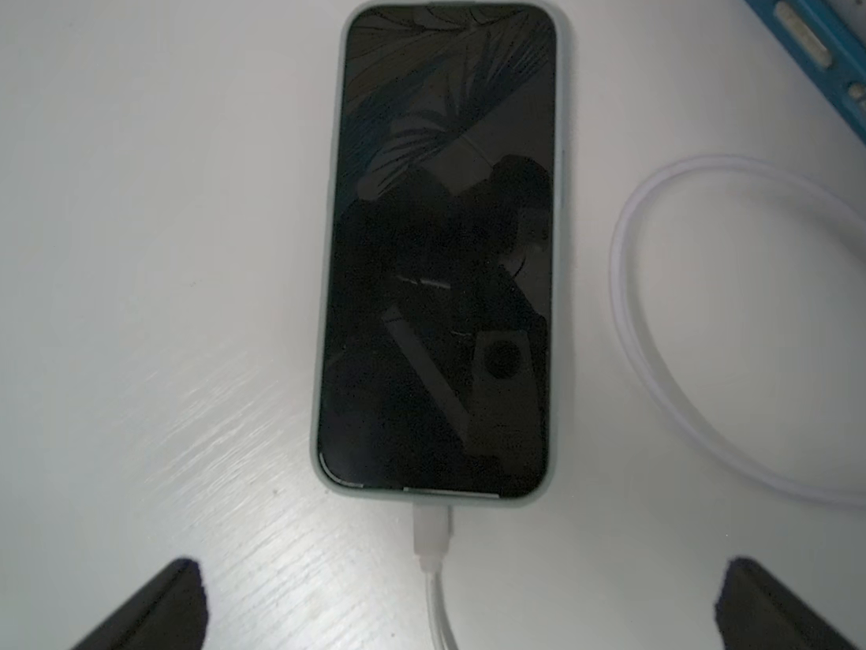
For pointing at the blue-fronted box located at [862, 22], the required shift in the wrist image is up.
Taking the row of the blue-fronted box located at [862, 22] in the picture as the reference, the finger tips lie below it.
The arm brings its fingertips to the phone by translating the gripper 9 millimetres left, 24 millimetres up and 94 millimetres forward.
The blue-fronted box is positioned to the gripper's right.
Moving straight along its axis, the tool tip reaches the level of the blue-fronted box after 103 millimetres.
